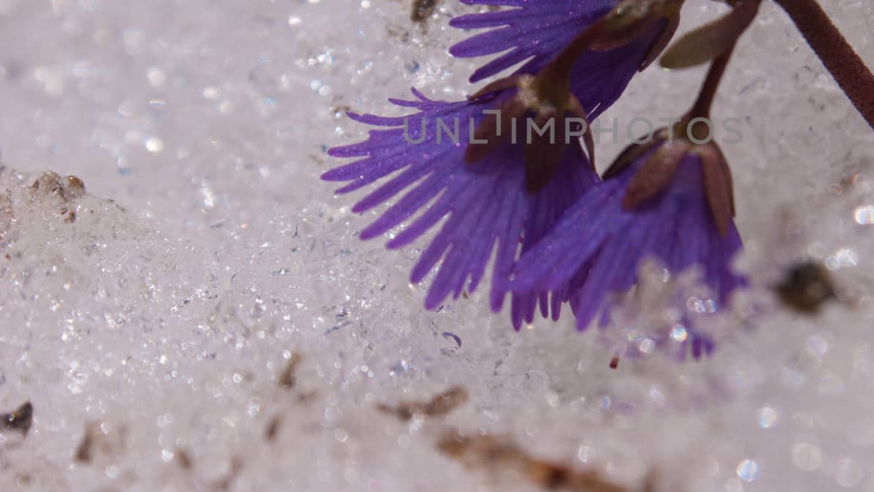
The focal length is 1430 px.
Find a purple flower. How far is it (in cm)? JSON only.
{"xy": [455, 193], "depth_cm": 9.4}
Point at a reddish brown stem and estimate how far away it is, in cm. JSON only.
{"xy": [835, 54], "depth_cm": 9.8}
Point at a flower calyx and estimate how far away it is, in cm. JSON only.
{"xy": [668, 161], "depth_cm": 9.1}
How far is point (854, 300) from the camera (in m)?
0.081
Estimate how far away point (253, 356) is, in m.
0.104
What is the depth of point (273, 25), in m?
0.129
